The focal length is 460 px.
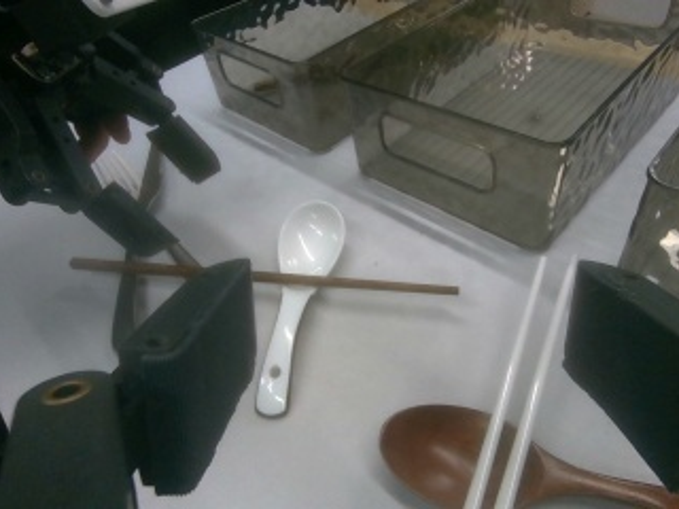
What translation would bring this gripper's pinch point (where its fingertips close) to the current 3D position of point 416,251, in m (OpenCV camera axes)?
(0.032, -0.009, 0.172)

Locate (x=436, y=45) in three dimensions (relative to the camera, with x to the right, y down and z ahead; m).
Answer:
(0.074, -0.160, 0.348)

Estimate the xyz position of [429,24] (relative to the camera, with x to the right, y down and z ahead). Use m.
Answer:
(0.067, -0.169, 0.335)

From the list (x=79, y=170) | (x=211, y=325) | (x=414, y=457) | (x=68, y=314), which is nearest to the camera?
(x=211, y=325)

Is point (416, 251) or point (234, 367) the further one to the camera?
point (416, 251)

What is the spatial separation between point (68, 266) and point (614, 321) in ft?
1.130

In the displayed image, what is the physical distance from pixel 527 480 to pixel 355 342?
0.105m

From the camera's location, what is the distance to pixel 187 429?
0.231 feet

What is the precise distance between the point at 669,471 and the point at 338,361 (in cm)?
17.9

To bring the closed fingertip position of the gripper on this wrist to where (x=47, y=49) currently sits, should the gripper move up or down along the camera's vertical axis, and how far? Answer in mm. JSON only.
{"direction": "up", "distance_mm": 94}

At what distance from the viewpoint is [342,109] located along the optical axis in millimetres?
363

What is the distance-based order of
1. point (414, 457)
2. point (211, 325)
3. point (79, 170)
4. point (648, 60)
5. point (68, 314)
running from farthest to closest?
point (68, 314)
point (648, 60)
point (79, 170)
point (414, 457)
point (211, 325)

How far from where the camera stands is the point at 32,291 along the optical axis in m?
0.321

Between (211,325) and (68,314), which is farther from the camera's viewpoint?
(68,314)

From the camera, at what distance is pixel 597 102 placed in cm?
35.5

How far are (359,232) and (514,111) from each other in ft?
0.578

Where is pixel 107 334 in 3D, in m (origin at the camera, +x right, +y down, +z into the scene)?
(-0.138, 0.047, 0.283)

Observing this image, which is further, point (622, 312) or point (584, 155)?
point (584, 155)

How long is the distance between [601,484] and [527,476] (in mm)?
27

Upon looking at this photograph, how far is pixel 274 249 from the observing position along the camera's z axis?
1.011 feet

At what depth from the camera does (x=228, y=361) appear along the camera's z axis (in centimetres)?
8.5

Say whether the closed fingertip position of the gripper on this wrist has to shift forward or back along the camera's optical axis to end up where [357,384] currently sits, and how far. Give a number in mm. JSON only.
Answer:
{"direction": "forward", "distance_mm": 118}

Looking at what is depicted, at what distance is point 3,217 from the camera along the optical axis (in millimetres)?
386

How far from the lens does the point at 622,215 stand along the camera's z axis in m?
0.273

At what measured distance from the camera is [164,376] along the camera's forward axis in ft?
0.219

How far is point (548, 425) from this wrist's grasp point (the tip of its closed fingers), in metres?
0.135

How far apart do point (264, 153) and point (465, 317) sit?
22.6cm
